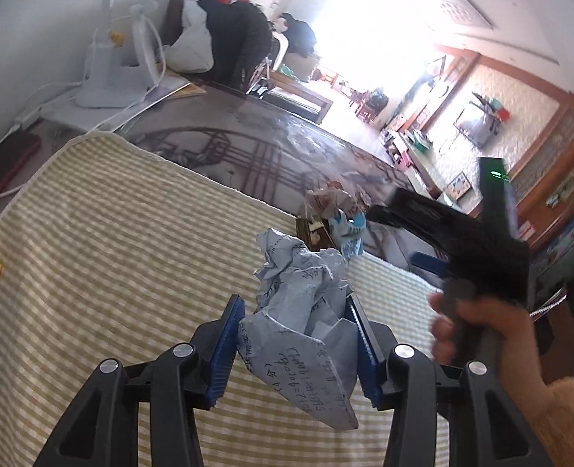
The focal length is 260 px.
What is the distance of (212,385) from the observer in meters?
0.064

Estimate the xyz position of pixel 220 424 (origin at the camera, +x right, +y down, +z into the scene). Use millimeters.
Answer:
(-51, 142, 150)

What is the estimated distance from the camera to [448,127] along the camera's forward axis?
3.026 m

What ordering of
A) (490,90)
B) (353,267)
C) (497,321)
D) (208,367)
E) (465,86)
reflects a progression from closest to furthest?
(208,367) < (497,321) < (353,267) < (490,90) < (465,86)

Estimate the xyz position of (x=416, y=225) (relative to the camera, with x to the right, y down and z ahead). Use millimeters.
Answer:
(99, -7, 181)

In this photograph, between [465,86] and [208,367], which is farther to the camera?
[465,86]

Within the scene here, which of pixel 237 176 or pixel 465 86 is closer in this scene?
pixel 237 176

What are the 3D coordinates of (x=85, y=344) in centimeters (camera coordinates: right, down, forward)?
(-15.4, 8.3, 13.8)

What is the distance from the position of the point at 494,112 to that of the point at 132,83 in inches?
139.39

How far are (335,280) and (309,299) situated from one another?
0.018 m

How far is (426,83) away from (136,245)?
5.204m

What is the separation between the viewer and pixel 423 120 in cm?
353.8

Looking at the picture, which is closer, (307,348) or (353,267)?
(307,348)

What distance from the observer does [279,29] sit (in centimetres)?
237.6

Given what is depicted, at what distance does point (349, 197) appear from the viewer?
0.323 m

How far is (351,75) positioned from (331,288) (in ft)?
17.580

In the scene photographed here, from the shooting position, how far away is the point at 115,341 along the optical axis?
15.4 centimetres

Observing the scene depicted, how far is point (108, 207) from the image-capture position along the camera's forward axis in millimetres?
223

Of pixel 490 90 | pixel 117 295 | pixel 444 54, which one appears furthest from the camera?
pixel 444 54

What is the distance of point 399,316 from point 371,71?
523.9 centimetres

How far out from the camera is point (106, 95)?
0.320 metres

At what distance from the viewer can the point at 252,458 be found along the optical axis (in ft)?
0.456

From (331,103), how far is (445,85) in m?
2.912
